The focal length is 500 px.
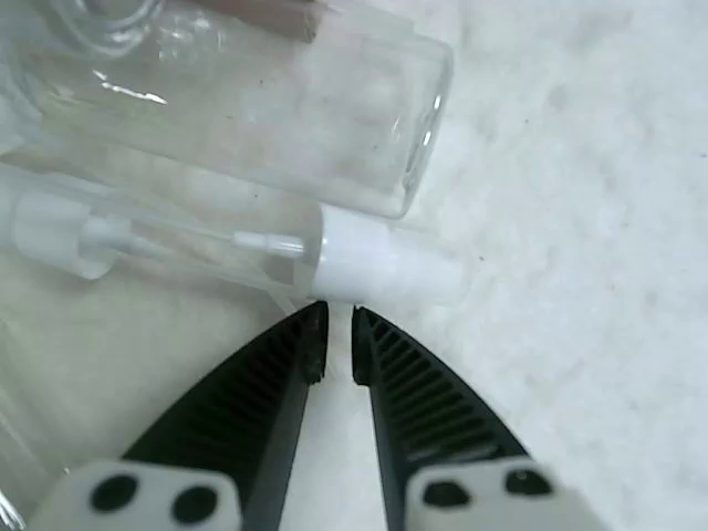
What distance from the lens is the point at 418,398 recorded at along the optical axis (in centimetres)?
10.1

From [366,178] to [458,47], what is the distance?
0.051 metres

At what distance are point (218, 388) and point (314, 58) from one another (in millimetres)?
102

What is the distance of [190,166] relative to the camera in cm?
14.9

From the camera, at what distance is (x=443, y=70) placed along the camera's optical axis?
156 millimetres

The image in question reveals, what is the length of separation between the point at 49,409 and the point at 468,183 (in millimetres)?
141

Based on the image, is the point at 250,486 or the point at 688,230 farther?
the point at 688,230

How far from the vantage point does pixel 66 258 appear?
0.133m

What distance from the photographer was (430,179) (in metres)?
0.155

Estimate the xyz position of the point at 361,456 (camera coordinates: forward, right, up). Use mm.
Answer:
(156, -1, -59)

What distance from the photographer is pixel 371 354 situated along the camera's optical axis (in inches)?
4.72

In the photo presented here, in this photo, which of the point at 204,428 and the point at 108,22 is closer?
the point at 204,428

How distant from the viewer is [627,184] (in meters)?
0.160

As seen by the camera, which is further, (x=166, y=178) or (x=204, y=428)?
(x=166, y=178)

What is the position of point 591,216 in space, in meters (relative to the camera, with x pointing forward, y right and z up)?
(0.159, 0.072, 0.016)

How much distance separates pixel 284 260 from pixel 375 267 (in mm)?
32

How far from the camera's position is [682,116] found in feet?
0.532

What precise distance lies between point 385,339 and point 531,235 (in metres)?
0.066

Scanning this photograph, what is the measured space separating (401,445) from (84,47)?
0.455 feet

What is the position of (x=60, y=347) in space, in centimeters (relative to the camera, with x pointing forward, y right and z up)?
(14.7, -8.9, -2.4)

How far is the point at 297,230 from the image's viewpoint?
15.1cm
